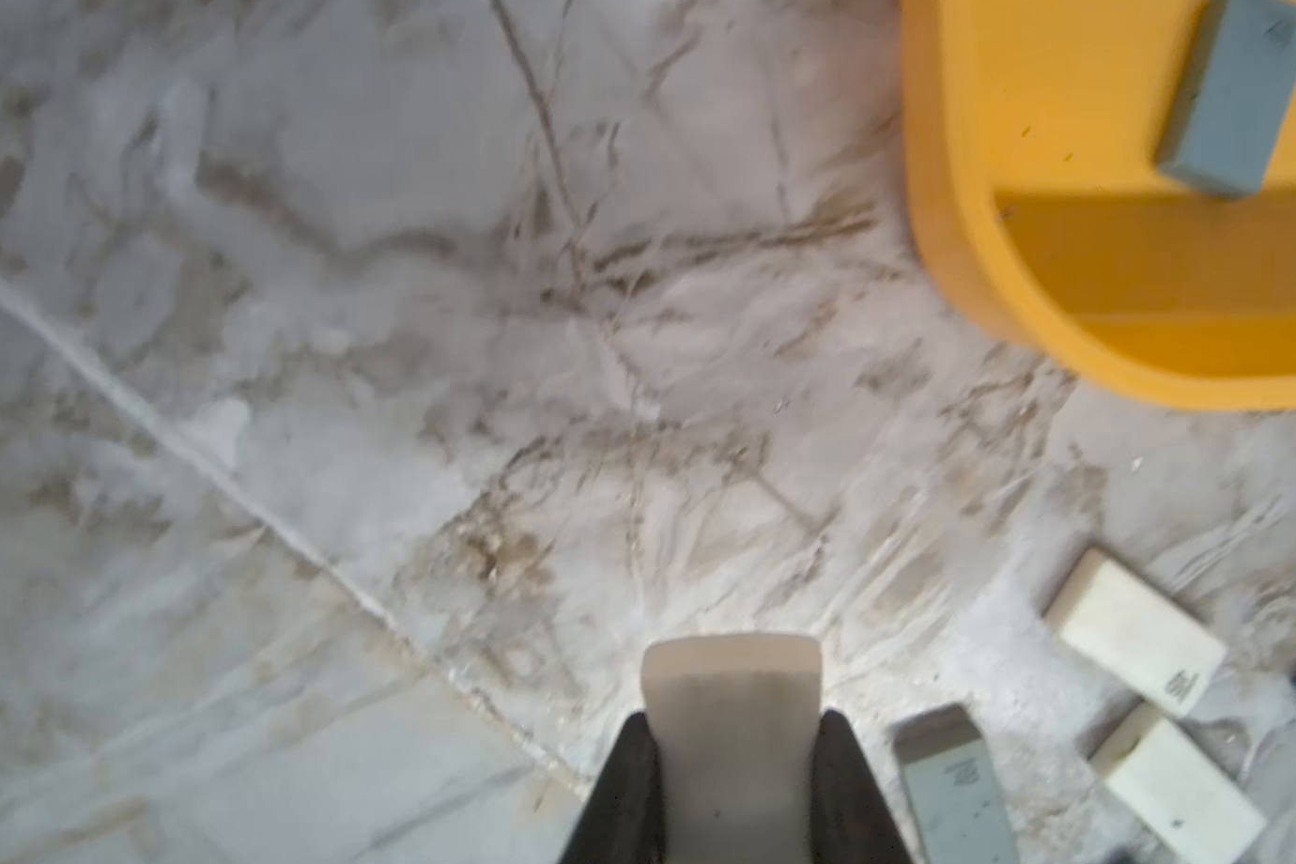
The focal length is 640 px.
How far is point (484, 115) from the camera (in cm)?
16.8
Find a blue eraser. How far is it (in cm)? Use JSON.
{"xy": [1254, 38], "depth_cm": 15.7}
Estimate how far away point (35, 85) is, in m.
0.17
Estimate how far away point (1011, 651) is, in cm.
18.2
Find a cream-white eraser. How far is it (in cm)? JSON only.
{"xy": [1154, 769], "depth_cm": 17.6}
